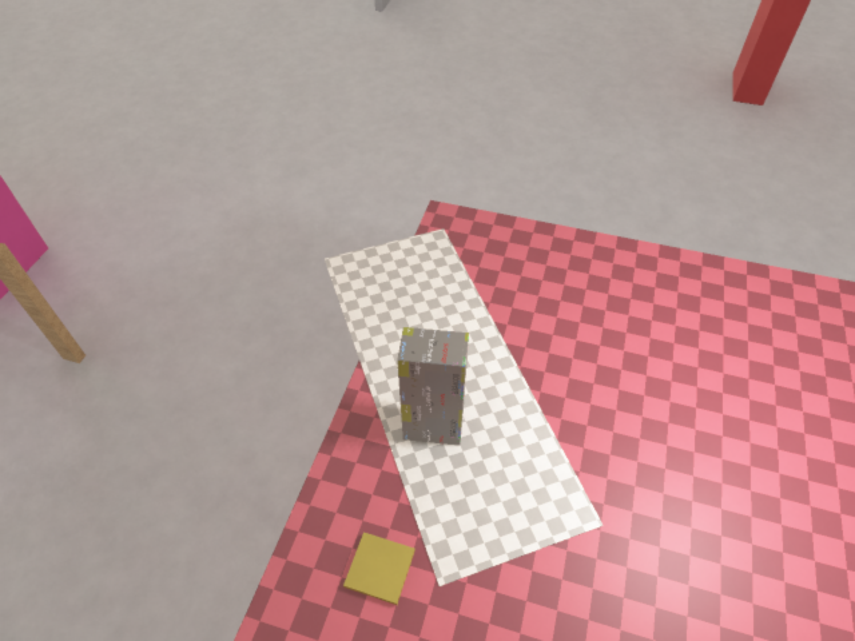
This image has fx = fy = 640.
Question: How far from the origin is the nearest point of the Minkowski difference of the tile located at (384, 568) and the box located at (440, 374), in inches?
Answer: Around 6.6 in

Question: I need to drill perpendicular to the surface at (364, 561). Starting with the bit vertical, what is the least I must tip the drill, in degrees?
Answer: Around 0°

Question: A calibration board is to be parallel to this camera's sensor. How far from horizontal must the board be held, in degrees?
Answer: Around 39°

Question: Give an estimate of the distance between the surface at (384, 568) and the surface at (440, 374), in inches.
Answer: Around 11.6 in

